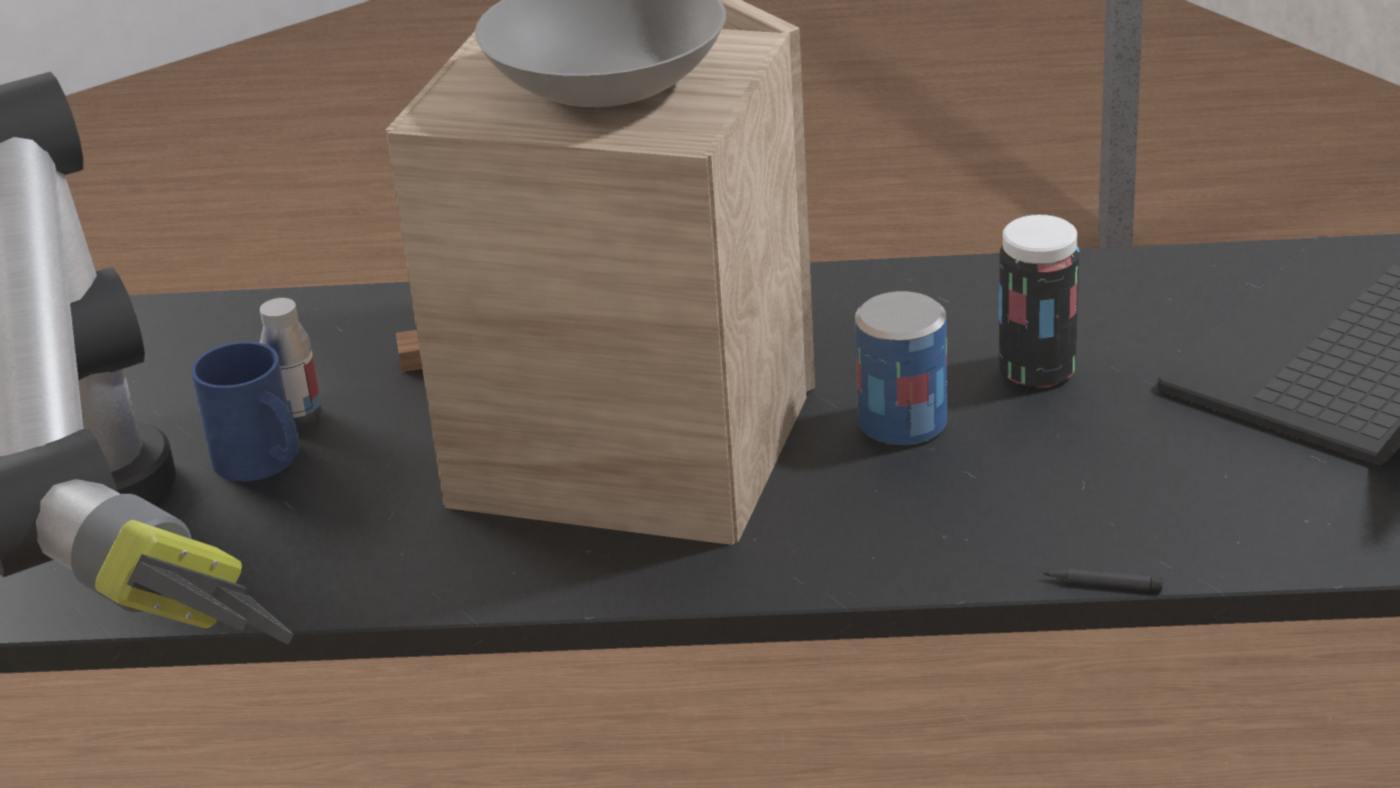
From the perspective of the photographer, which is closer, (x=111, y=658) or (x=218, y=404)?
(x=111, y=658)

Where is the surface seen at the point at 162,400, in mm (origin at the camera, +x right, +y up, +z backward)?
(-478, -6, -2012)

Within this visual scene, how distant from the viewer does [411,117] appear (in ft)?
5.515

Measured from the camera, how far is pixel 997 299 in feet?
6.777

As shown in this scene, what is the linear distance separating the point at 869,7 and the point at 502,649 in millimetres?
3444

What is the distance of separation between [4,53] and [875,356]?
132.89 inches

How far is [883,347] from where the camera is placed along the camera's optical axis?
1824mm

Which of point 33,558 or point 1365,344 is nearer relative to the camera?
point 33,558

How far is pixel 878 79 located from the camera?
4.653 m

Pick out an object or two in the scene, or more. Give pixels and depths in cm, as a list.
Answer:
- bowl (598, 46): 175.2 cm
- mug (245, 411): 186.0 cm

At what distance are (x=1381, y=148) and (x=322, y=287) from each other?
2.684 m

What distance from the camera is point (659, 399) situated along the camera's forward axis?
1721 mm

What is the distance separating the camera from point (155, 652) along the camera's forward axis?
1732 mm

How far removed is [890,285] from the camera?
6.887ft

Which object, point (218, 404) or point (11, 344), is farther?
point (218, 404)

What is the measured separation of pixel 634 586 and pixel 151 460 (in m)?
0.432

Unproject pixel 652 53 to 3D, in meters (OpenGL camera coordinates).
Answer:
(-0.036, 0.261, -1.737)

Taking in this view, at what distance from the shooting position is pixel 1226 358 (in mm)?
1935
